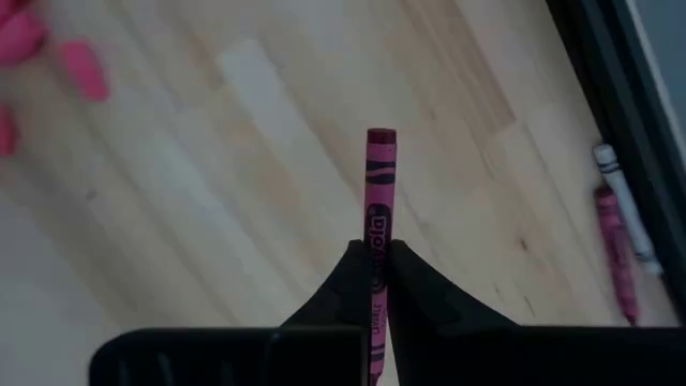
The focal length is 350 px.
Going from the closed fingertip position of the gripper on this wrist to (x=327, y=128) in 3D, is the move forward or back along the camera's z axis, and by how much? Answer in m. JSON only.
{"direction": "forward", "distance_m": 0.070}

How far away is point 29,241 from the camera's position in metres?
0.18

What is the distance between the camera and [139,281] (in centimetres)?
18.5

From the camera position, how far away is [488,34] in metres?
0.18

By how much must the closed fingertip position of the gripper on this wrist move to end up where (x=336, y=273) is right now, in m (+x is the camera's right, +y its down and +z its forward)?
(-0.013, 0.000, -0.028)

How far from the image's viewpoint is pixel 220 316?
19.2 cm

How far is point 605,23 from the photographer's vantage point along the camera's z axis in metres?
0.17

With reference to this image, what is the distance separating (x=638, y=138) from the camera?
0.582ft

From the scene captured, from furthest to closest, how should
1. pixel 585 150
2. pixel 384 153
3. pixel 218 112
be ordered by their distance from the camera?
pixel 585 150, pixel 218 112, pixel 384 153

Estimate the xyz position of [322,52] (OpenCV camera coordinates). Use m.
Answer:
(-0.012, -0.070, 0.172)

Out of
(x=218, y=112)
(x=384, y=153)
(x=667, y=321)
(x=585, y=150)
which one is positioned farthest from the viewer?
(x=667, y=321)

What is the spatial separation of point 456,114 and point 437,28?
44mm

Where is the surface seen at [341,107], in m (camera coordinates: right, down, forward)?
(-0.003, -0.044, 0.178)

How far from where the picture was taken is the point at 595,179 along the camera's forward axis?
0.20 metres

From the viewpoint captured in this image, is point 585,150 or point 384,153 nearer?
point 384,153

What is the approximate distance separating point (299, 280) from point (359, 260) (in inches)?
4.41

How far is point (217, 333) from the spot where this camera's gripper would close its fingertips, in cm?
7.8

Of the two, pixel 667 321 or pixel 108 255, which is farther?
pixel 667 321

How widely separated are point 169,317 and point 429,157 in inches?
6.56

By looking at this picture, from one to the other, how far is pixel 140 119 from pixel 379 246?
141mm

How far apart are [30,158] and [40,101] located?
1.12 inches

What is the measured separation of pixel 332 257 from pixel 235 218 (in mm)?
56

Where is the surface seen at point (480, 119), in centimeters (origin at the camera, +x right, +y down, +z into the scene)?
(7.2, -4.0, 18.6)

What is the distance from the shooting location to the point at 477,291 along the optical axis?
0.670ft

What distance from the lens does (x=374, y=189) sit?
0.10 metres

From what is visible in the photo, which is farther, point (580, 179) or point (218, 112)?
point (580, 179)

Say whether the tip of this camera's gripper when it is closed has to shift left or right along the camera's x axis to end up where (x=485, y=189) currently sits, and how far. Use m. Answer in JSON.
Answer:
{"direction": "right", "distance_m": 0.066}
